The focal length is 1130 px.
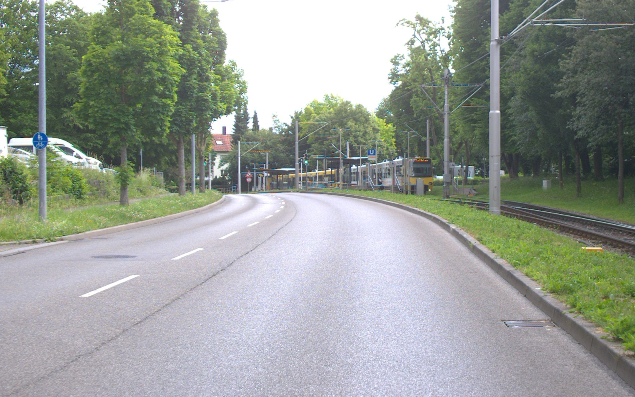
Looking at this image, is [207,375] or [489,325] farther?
[489,325]

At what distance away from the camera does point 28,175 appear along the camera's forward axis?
126 feet

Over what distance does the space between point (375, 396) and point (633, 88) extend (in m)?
42.2

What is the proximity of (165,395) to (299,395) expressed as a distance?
920 millimetres

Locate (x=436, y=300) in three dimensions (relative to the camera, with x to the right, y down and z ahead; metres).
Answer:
(1.44, 1.25, 13.49)

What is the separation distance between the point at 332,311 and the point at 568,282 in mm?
3070

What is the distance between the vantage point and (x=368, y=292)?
568 inches

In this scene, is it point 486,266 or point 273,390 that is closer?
point 273,390

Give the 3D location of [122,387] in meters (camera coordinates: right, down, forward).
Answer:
(-1.37, 1.37, 8.06)

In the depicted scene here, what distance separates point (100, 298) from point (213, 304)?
1.59 metres

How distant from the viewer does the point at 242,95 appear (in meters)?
62.4

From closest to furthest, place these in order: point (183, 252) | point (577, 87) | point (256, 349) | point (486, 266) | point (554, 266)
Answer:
point (256, 349) → point (554, 266) → point (486, 266) → point (183, 252) → point (577, 87)

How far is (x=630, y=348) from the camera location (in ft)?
29.5

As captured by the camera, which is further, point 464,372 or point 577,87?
point 577,87

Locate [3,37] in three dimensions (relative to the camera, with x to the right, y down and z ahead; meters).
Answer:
(-19.66, -9.82, 71.45)

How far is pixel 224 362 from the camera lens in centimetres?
910

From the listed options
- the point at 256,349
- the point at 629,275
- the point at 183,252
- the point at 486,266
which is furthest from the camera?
the point at 183,252

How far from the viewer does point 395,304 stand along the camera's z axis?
514 inches

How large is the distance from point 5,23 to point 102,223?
55093 millimetres

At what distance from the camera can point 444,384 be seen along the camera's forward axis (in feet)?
27.1

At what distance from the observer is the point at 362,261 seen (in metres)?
19.0

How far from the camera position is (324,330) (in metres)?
10.9

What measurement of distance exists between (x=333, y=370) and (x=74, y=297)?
6.01 metres
